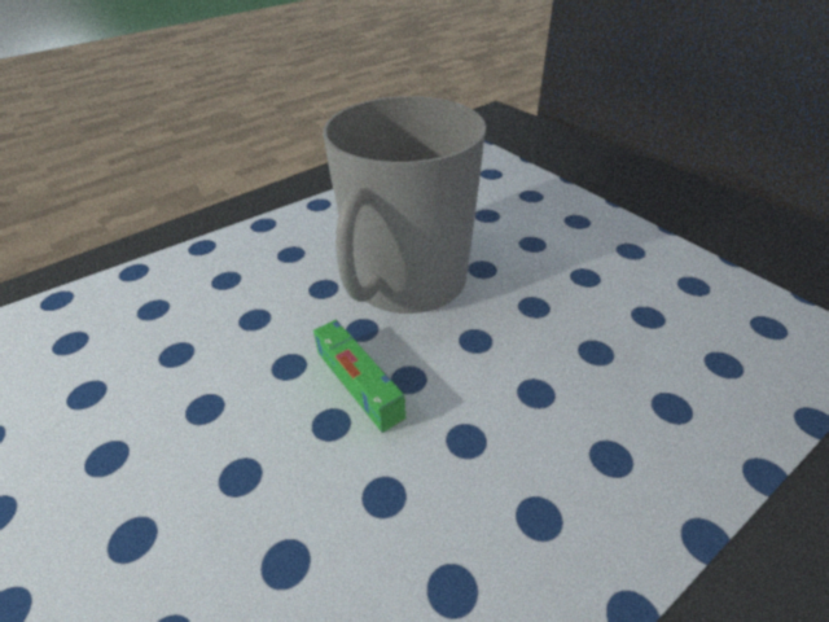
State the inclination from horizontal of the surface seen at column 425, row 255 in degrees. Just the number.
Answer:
87
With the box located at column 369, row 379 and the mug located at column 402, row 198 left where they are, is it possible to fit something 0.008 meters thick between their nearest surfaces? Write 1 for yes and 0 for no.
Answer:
1
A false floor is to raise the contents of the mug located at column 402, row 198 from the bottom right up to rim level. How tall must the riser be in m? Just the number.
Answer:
0.110
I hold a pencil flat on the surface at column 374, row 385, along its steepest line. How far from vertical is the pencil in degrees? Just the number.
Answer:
90
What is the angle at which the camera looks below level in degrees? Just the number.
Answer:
43
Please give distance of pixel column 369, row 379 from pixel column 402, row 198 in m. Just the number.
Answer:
0.104
